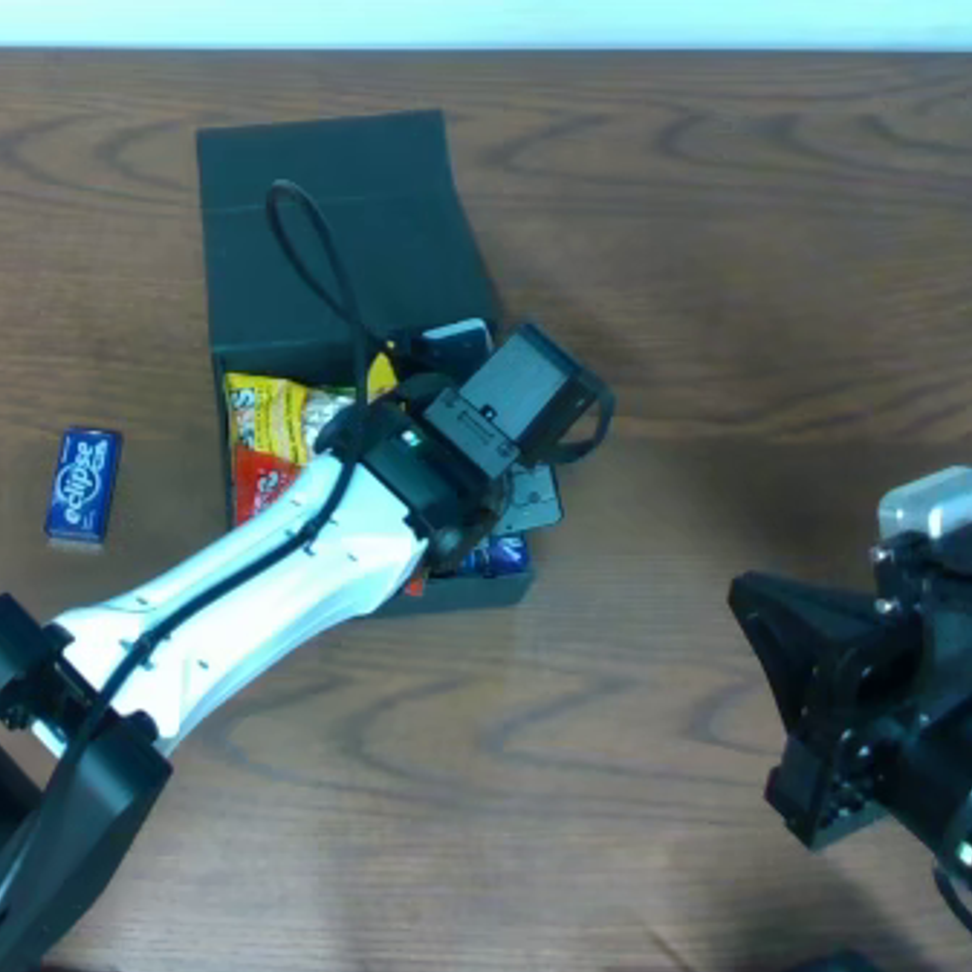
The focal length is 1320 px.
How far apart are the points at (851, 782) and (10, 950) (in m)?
0.30
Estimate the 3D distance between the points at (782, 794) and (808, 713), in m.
0.04
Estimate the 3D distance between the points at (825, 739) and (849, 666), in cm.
3.3
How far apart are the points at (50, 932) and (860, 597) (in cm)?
33.1
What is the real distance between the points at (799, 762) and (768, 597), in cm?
6.6
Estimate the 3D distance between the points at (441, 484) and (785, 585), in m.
0.15
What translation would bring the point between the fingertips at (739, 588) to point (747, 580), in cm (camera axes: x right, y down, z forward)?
0.0, -0.4, -1.0
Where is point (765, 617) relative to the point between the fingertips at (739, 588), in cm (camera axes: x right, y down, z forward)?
0.8, 1.1, -0.7
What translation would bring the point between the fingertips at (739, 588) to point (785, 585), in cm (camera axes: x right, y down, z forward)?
1.1, -0.2, -2.2
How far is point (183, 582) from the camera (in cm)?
51.2
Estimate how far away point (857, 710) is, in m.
0.45
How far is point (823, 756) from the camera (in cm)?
45.0
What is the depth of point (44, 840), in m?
0.45
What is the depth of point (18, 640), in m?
0.47
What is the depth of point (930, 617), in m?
0.48
